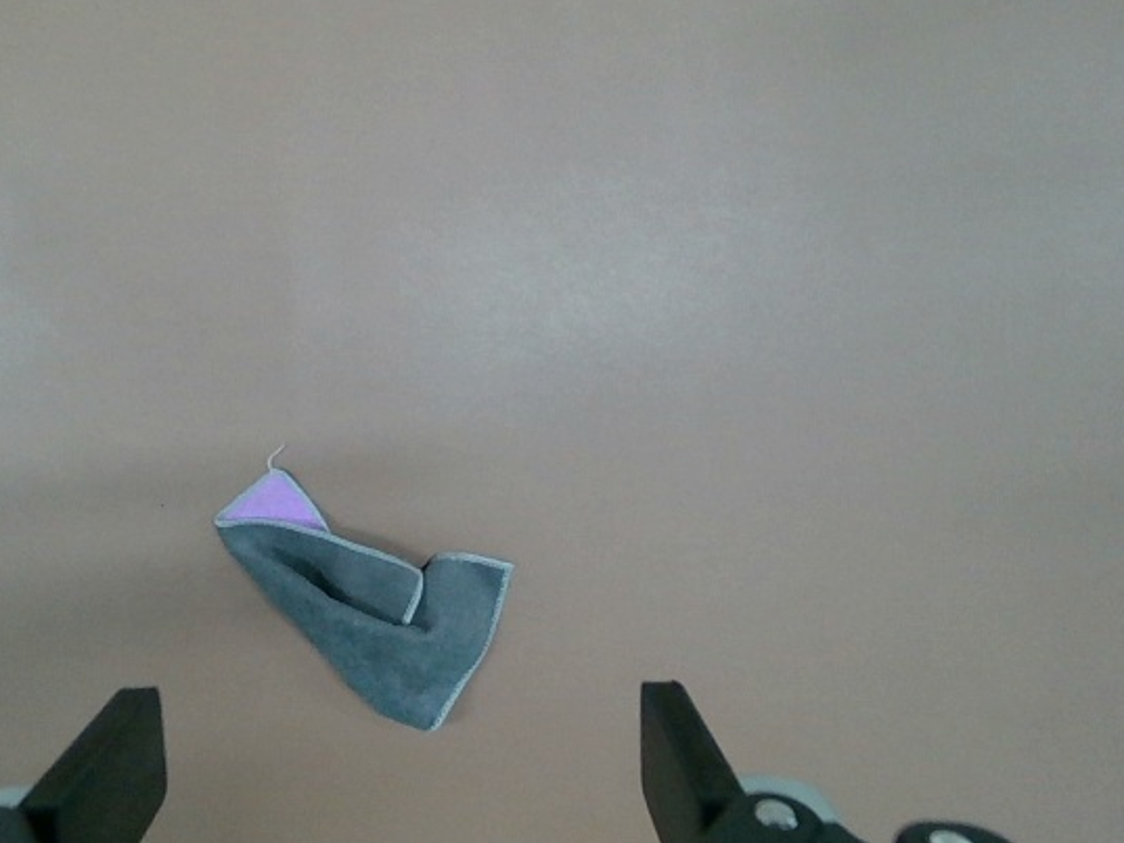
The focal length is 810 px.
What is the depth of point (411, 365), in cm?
62.7
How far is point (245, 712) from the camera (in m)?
0.641
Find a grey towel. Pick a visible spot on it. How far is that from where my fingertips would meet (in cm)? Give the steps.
Where the fingertips would meet: at (406, 693), depth ≈ 16.4 cm
Grey towel: at (405, 630), depth ≈ 61.2 cm
Forward = object depth - fingertip depth = 61.2 - 16.4 = 44.8 cm
Right of the fingertips ≈ -3.0 cm
Down from the fingertips ≈ 11.6 cm
Straight-line distance = √(forward² + right² + down²) = √(44.8² + (-3.0)² + 11.6²) = 46.4 cm
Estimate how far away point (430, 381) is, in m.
0.628
